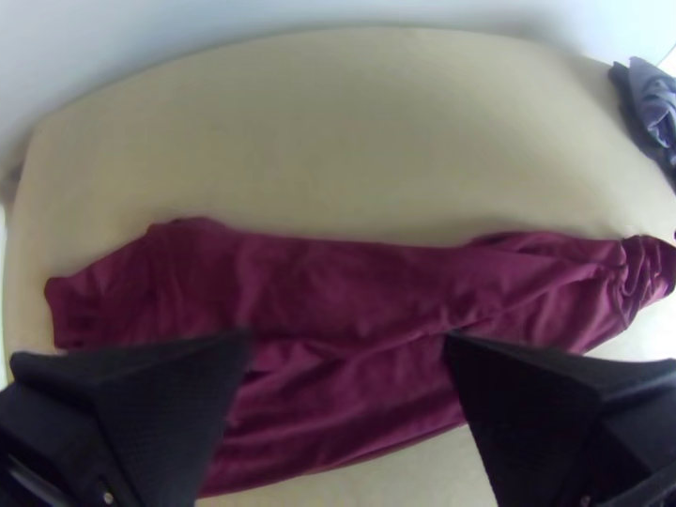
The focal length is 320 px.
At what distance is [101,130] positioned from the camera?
1.044 feet

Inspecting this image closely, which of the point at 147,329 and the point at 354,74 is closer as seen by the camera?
the point at 147,329

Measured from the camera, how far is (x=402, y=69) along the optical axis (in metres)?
0.35

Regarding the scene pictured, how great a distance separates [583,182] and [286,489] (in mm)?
466

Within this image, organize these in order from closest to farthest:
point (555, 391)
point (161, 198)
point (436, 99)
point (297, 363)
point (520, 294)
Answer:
point (555, 391) → point (297, 363) → point (520, 294) → point (161, 198) → point (436, 99)

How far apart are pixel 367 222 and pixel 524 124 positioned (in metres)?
0.25

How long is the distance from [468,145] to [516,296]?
0.556 feet

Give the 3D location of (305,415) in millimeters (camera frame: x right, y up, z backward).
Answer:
(-26, -128, -233)

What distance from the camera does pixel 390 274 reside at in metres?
0.26

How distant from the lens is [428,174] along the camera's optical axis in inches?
11.98

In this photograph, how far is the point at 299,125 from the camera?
0.32 m

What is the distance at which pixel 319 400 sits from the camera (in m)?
0.23

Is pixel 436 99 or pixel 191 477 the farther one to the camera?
pixel 436 99

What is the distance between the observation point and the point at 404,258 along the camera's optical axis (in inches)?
10.06

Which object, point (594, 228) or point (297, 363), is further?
point (594, 228)

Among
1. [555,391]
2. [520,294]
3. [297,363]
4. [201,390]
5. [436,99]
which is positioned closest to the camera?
[555,391]

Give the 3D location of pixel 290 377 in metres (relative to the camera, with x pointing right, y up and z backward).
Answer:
(-0.037, -0.096, -0.236)

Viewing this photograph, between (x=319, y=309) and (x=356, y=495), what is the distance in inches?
6.63

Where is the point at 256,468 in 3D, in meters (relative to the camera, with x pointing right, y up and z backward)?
(-0.068, -0.177, -0.219)

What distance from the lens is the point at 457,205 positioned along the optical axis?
0.30 metres

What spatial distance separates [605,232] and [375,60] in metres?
0.35

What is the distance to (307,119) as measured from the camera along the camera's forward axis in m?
0.32

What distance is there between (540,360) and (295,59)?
40.1cm
